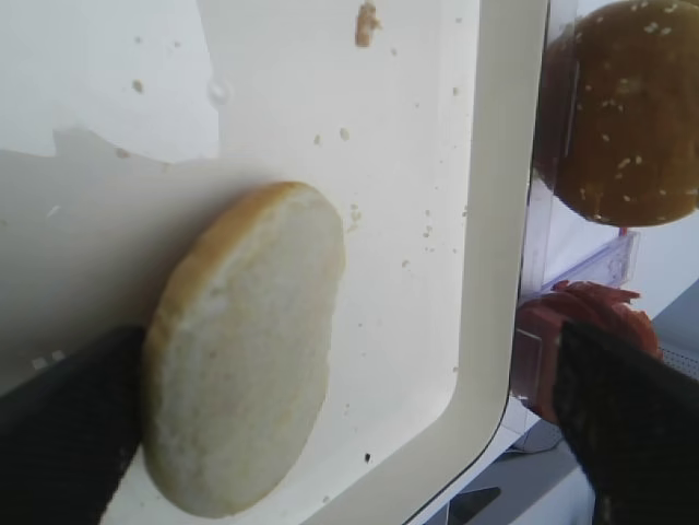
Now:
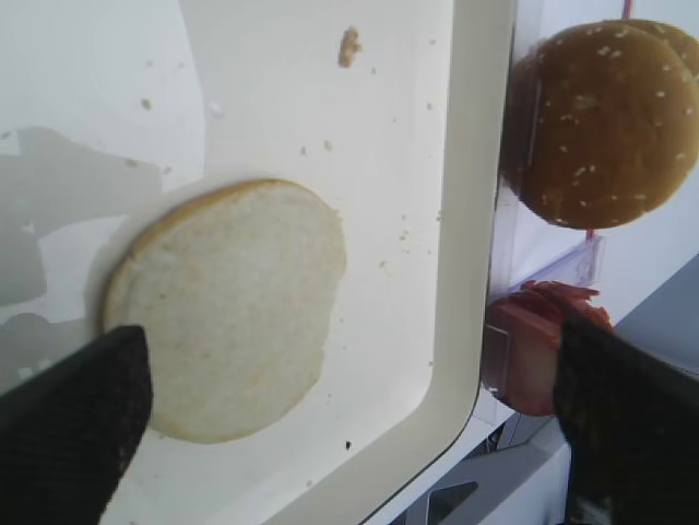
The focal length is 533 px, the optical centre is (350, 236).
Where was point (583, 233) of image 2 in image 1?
[617, 229]
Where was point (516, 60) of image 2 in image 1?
[550, 40]
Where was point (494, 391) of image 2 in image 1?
[523, 399]
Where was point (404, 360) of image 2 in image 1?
[427, 366]
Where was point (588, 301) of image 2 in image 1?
[627, 304]
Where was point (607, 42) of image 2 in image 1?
[655, 18]
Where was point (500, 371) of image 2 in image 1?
[532, 379]
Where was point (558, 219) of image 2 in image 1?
[598, 215]
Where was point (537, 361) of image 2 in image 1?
hidden
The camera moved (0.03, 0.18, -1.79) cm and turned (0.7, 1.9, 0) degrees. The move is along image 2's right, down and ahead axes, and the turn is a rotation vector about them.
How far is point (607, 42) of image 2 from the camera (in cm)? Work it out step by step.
In image 1: (655, 18)
Lens distortion: small
With the camera's turn undone = (655, 18) rotated by (-0.7, -1.9, 0) degrees = (631, 29)
Shift in x = 631 - 607 = 24 px
Pixels from centre = 631 - 350 = 281 px
Depth = (focal length × move right - pixels from centre × move ahead) / shift = (533 × 0.03 - 281 × (-1.79)) / 24 = (15.99 - (-502.99)) / 24 = 518.98 / 24 = 21.6 cm
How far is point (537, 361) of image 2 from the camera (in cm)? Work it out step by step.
In image 1: hidden, so can't triangulate
Depth by eye ≈ 26.7 cm
